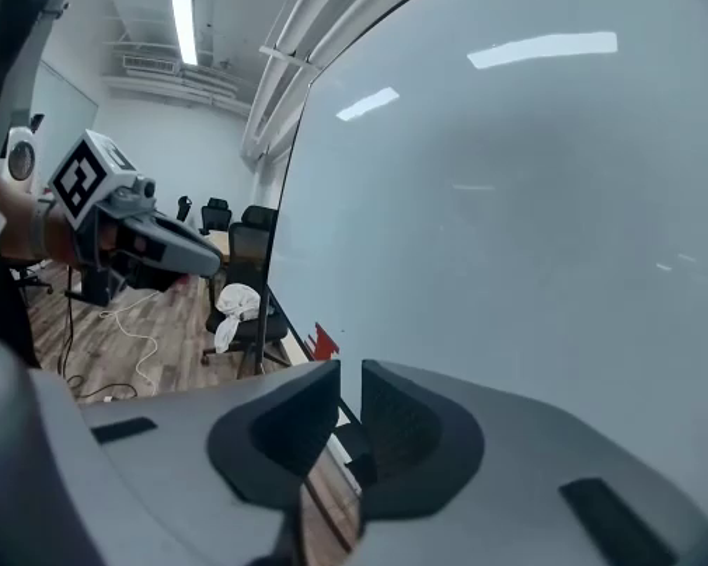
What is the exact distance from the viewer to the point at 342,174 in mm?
409

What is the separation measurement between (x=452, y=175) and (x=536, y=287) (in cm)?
15.0

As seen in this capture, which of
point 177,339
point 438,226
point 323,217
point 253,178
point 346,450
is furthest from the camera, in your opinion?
point 253,178

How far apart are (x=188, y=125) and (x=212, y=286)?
3374 millimetres

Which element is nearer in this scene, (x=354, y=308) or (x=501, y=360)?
(x=501, y=360)

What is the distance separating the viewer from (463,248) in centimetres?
20.6

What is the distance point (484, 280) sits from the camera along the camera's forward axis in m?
0.189

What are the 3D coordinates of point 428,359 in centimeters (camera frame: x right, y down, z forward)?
(8.8, 9.2, 24.0)

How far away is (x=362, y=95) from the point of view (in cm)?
35.6

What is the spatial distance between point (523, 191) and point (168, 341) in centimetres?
213.9

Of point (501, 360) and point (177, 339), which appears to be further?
point (177, 339)

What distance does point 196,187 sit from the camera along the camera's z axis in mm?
2824

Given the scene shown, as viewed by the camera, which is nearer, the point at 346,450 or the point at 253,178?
the point at 346,450

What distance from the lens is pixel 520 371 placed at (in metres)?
0.156

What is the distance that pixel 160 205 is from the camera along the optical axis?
8.473 ft

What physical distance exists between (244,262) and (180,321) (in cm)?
95.9

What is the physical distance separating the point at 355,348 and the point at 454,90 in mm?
415

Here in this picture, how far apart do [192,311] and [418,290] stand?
93.98 inches

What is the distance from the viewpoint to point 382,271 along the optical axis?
1.012ft

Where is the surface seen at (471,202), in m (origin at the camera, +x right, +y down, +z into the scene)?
(0.125, -0.083, 0.196)

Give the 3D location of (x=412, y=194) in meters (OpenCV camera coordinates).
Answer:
(0.079, -0.118, 0.261)

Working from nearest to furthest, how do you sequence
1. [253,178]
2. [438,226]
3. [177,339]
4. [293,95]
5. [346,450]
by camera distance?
1. [438,226]
2. [346,450]
3. [293,95]
4. [177,339]
5. [253,178]

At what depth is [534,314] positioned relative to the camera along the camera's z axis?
150 mm
